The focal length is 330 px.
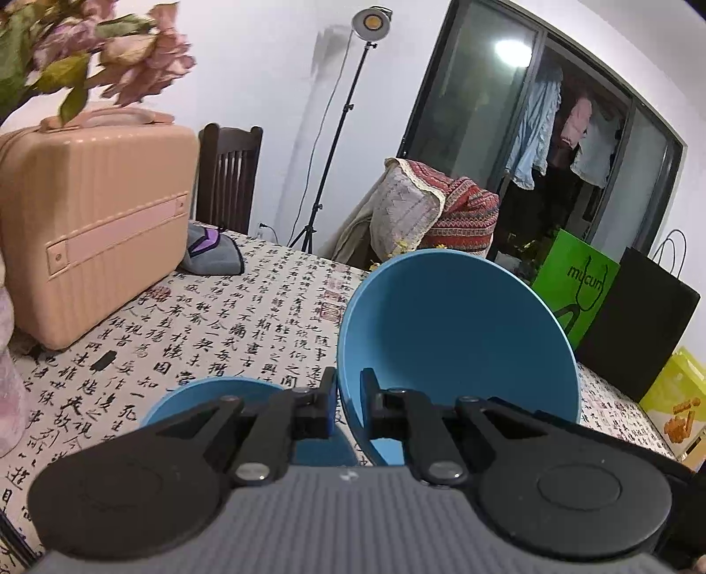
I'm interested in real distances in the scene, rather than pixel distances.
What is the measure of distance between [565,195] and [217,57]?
3.967 metres

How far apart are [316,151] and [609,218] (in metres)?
2.205

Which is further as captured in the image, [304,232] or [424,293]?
[304,232]

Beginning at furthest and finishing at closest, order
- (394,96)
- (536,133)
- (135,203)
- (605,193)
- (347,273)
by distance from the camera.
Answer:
1. (536,133)
2. (605,193)
3. (394,96)
4. (347,273)
5. (135,203)

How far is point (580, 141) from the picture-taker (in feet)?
7.344

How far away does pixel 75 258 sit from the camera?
24.7 cm

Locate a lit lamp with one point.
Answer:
(370, 22)

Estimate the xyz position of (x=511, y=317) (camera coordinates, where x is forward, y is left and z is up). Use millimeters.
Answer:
(199, -106, -16)

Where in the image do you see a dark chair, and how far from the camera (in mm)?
[227,176], 920 mm

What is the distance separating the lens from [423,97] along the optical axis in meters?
1.700

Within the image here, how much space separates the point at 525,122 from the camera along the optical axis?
2.204m

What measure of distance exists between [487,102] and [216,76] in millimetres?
1756

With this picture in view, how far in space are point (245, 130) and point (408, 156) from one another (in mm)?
1199

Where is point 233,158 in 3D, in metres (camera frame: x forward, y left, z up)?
(0.912, 0.360, 0.416)

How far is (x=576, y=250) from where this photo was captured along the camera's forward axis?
592mm

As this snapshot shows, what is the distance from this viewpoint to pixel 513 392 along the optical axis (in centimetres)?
19.2

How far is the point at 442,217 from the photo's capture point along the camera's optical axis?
115.1cm

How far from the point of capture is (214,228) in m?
0.657

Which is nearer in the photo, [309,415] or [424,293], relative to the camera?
[309,415]
